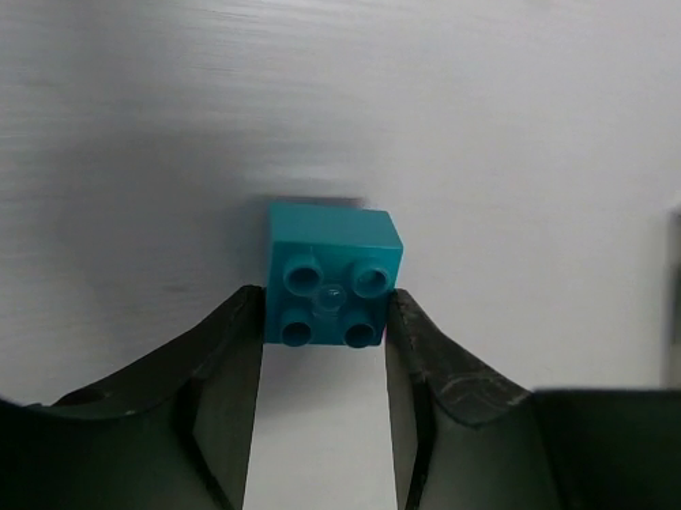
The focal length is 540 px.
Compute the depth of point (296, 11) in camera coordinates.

It's roughly 4.9 inches from the lens.

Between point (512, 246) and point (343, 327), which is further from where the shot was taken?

That's point (512, 246).

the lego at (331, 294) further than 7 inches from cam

Nope

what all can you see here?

a teal toy brick, two dark gripper fingers holding it, a pale grey-white surface, and a blurry dark thing at the right edge.

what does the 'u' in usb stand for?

universal

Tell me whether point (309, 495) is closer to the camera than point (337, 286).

Nope

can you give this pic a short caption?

gripper pinching a teal toy brick

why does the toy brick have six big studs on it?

it actually has just four big studs.

